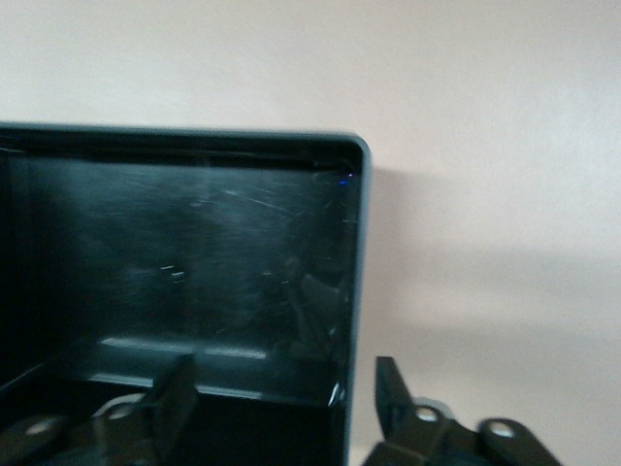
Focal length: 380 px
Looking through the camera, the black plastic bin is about 316 millimetres away.
